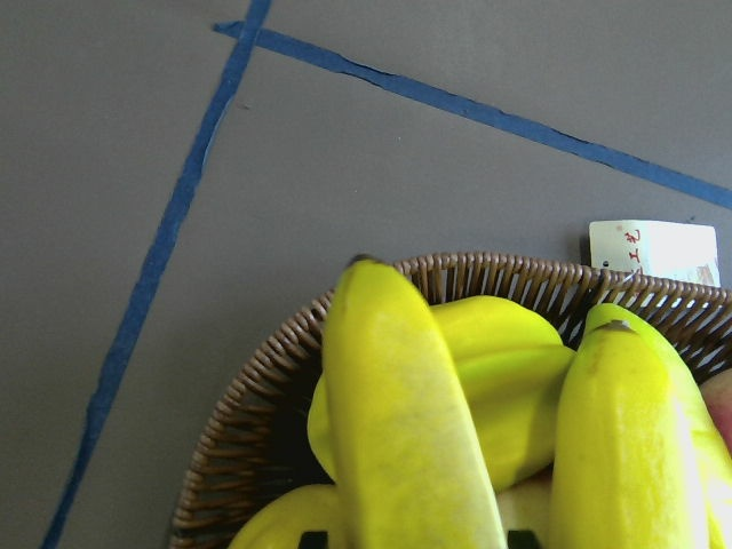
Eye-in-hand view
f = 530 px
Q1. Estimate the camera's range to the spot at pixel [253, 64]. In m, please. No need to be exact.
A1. 0.26 m

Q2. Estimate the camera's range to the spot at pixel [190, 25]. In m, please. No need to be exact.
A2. 0.26 m

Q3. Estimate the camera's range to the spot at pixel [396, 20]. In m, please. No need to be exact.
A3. 0.27 m

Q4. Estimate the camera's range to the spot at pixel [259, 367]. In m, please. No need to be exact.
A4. 0.20 m

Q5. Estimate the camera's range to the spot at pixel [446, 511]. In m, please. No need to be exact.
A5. 0.11 m

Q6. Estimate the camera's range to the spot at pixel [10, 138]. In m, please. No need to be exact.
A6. 0.24 m

